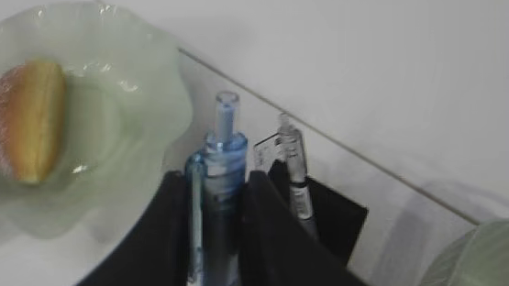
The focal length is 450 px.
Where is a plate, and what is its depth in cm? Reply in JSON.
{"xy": [128, 104], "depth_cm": 45.0}
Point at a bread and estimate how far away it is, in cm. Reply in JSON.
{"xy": [23, 107], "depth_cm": 37.9}
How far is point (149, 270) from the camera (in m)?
0.074
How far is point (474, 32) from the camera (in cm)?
51.4
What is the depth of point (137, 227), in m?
0.089
